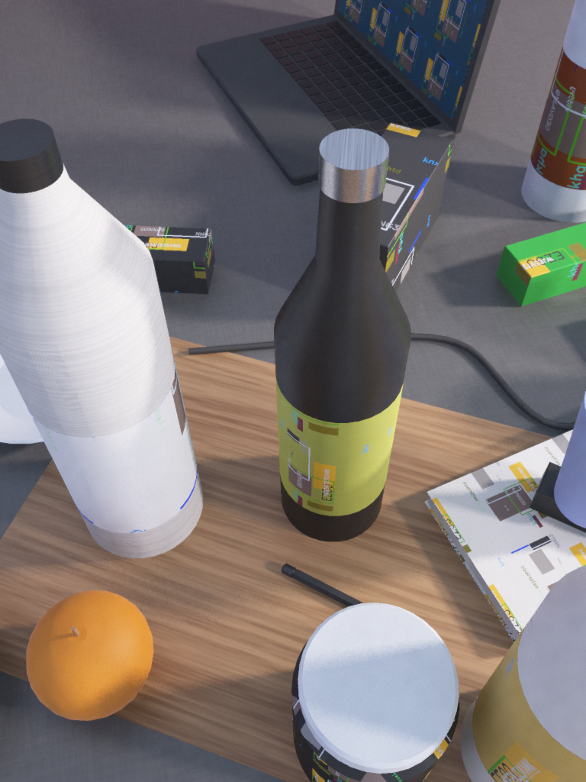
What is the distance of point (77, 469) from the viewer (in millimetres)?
432

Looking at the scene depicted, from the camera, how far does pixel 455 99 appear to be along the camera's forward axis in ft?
2.637

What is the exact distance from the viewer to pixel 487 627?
0.492m

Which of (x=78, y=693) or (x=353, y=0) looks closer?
(x=78, y=693)

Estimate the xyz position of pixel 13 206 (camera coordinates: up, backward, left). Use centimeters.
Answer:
(7.9, -31.3, 11.9)

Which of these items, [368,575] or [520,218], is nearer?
[368,575]

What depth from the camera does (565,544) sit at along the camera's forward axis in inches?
20.11

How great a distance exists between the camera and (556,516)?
1.702 ft

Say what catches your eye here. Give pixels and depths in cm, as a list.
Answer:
- pencil [319,586]: 50.3 cm

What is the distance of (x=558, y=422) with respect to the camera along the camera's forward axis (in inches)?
23.07

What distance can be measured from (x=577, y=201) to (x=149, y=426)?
0.516 metres

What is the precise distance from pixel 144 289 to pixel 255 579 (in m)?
0.244

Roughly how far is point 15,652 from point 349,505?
0.241 meters

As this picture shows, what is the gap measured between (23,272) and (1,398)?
312mm

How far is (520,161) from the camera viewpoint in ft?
2.641

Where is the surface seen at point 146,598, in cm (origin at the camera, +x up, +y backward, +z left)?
(-14.3, -50.6, 10.1)

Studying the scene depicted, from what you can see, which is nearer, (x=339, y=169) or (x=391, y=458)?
(x=339, y=169)

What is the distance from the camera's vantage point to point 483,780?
41.6 cm
